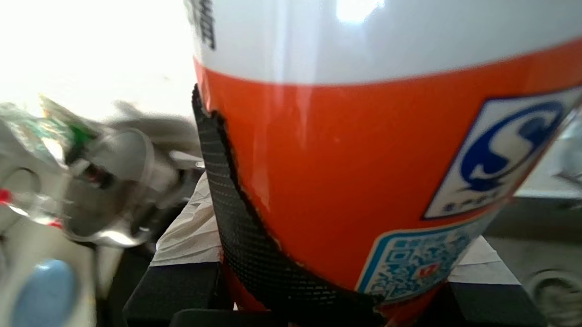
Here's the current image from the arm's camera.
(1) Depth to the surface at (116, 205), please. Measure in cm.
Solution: Roughly 59.0 cm.
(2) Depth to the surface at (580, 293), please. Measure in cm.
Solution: Roughly 60.6 cm.
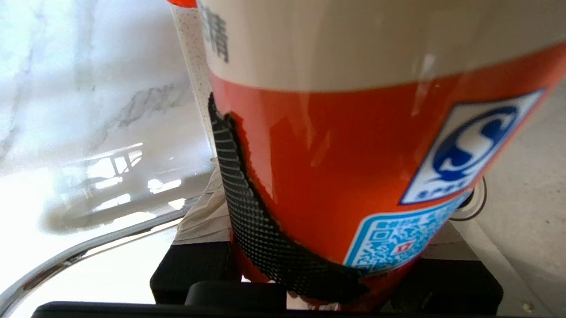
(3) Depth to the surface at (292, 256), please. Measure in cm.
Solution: Roughly 7.2 cm.
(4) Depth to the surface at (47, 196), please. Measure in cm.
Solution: Roughly 41.3 cm.
